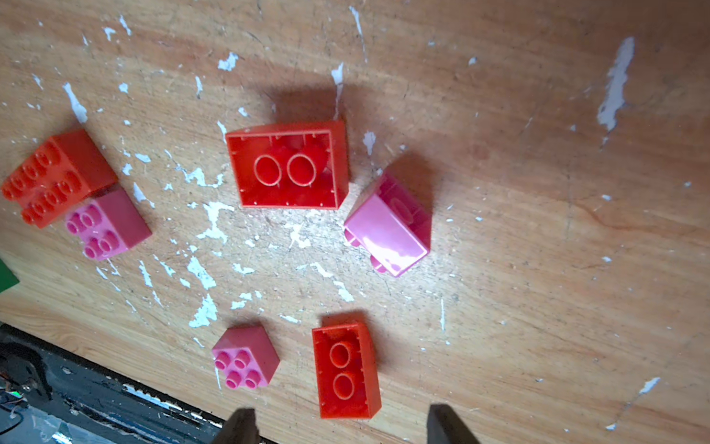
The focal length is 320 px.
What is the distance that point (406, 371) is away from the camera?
0.199 metres

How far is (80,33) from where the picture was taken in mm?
160

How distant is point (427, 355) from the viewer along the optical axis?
7.49 inches

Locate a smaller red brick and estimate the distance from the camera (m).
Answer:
[346,369], 0.188 m

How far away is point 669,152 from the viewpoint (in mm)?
126

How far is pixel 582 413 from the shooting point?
18.1 centimetres

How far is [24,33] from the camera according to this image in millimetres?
168

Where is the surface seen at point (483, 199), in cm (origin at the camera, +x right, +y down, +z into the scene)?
(5.7, -0.9, 14.8)

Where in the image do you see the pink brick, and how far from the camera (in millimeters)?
(390, 229), 127 millimeters

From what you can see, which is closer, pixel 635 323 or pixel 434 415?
pixel 434 415

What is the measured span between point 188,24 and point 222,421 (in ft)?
0.964

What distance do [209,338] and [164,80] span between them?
165 millimetres

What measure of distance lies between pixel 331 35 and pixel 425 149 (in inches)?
2.31

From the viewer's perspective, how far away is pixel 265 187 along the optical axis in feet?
0.494

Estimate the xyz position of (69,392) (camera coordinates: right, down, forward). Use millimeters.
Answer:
(-316, 175, 331)

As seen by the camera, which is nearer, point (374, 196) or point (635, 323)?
point (374, 196)

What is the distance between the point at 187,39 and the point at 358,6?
0.266 ft

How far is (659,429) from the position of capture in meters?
0.174
